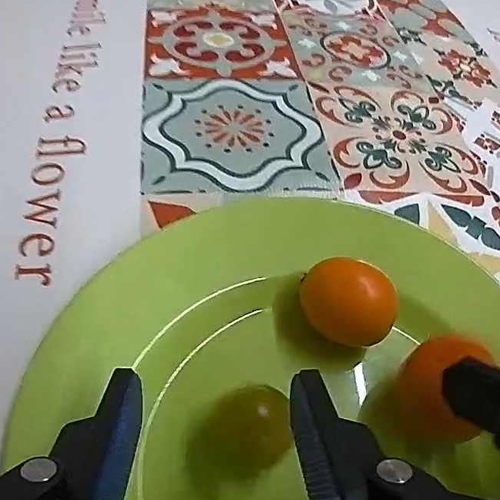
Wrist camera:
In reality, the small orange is four centimetres wide.
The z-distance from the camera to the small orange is sixteen centimetres.
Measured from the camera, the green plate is sixteen centimetres away.
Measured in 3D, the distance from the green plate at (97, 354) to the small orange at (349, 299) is nine centimetres.
